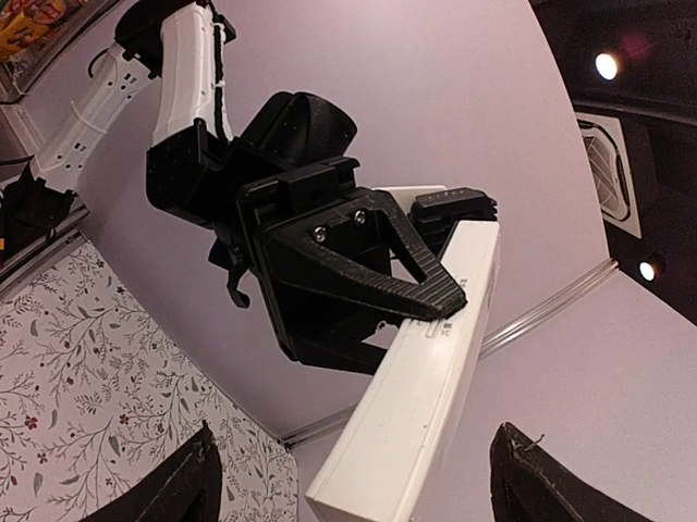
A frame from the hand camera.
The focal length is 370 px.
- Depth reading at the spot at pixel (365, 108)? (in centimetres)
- 58.9 cm.
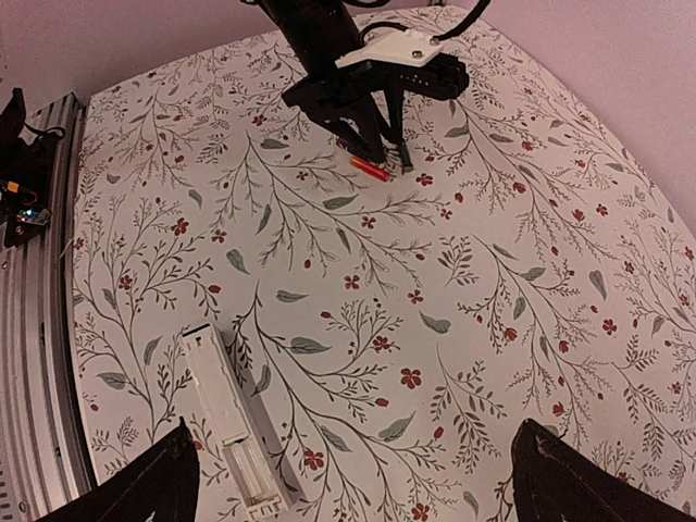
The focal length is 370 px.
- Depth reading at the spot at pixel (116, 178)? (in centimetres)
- 37.4 cm.
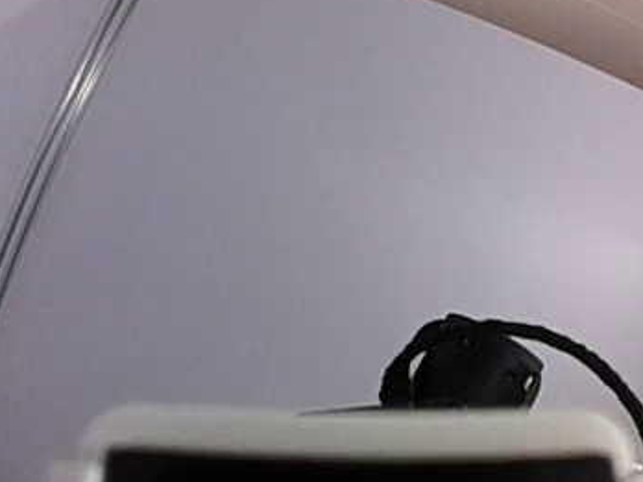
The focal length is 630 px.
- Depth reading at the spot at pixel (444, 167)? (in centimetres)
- 79.7 cm.
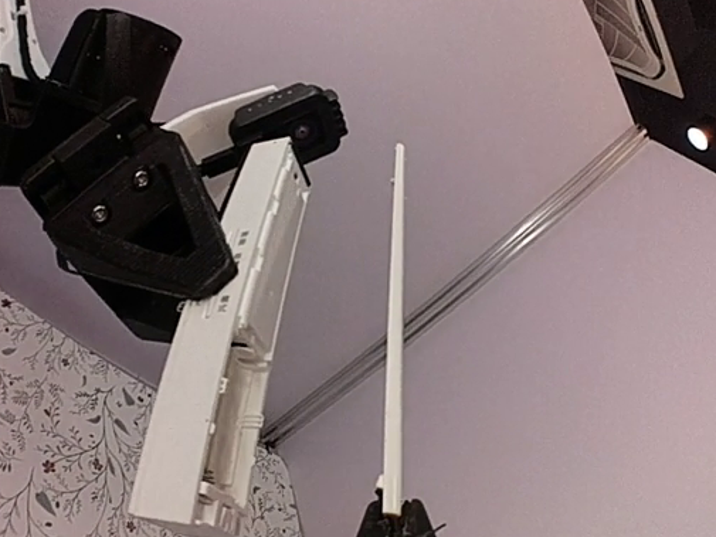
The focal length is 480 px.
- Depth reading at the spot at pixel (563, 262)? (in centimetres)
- 75.5 cm.
